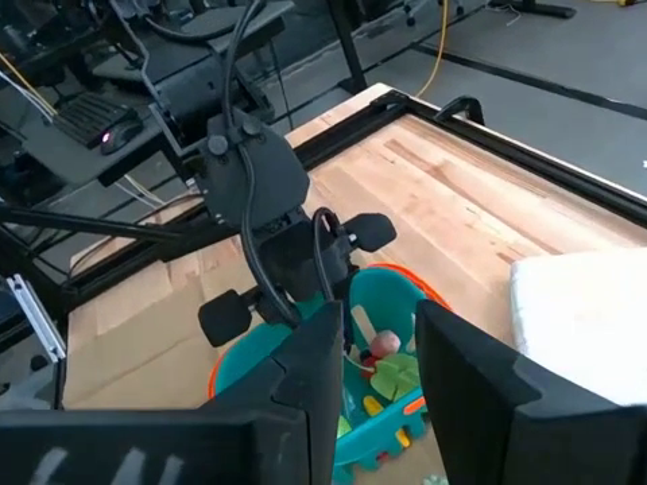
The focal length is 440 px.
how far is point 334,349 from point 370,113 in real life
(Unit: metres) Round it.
About 0.88 m apart.
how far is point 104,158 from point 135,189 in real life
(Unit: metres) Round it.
About 1.91 m apart.
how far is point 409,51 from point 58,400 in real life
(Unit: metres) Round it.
About 3.56 m apart.
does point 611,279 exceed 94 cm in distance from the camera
No
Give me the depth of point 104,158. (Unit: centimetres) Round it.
Estimated at 112 cm.
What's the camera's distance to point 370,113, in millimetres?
About 909 mm from the camera.
